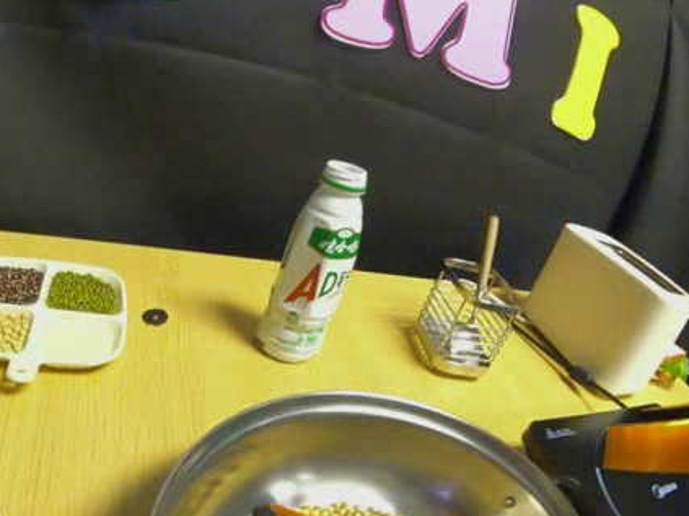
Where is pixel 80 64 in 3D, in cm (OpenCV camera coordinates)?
(-28.8, -26.8, 51.9)

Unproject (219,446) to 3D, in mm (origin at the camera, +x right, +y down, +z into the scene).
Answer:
(-60, 114, 256)

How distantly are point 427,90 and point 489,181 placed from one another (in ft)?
0.722

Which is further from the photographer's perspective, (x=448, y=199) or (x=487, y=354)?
(x=448, y=199)

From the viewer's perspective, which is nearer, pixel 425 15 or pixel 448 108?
pixel 425 15

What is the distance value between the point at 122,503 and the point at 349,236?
0.952 feet

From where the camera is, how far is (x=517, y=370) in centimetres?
61.7

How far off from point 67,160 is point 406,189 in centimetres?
50.2

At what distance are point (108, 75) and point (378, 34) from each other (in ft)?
1.250

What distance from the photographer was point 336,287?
460 mm

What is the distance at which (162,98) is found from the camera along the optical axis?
0.595m

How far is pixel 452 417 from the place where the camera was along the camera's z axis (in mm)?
352

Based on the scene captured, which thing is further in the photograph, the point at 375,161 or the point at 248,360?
the point at 375,161

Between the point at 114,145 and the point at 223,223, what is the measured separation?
0.195 meters

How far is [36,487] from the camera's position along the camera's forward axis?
248 millimetres

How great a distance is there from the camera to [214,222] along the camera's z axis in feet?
2.287

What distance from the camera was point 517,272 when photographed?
3.324ft

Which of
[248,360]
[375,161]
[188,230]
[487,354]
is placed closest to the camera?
[248,360]

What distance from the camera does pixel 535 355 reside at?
67.0 cm

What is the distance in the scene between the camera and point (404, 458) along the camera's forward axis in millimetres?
343

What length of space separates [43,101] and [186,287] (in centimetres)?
30.5

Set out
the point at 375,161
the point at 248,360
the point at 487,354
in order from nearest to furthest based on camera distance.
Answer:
the point at 248,360
the point at 487,354
the point at 375,161

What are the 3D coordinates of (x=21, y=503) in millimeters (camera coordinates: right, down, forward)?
(-176, 170, 232)
